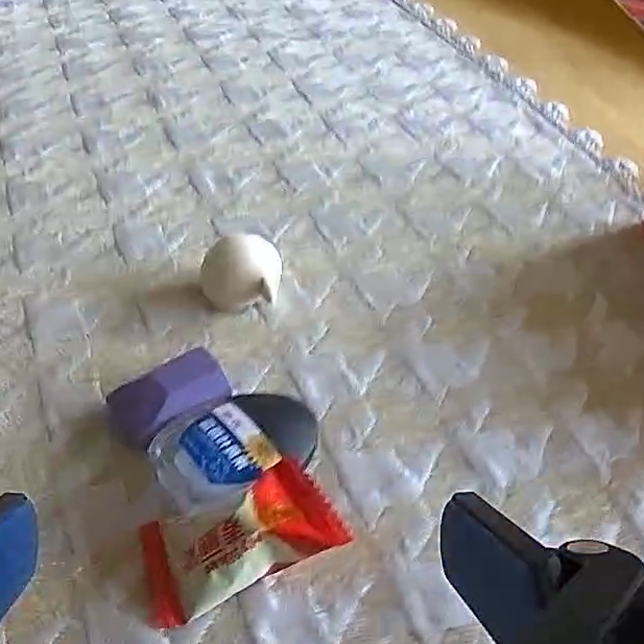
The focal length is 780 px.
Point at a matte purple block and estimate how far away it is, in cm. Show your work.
Location: (193, 379)
Endpoints: (114, 427), (219, 365)
Span in pixels = sqrt((219 - 114)**2 + (427 - 365)**2) = 122 px
True span ~ 3.9 cm
Depth = focal length * true span / span in pixels = 780 * 3.9 / 122 = 24.9 cm
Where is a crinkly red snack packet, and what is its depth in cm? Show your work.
Location: (205, 558)
Endpoints: (148, 581), (324, 494)
Span in pixels = sqrt((324 - 148)**2 + (581 - 494)**2) = 196 px
True span ~ 5.5 cm
Depth = focal length * true span / span in pixels = 780 * 5.5 / 196 = 21.9 cm
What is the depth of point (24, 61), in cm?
46.5
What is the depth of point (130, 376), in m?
0.272
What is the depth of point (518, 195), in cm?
37.2
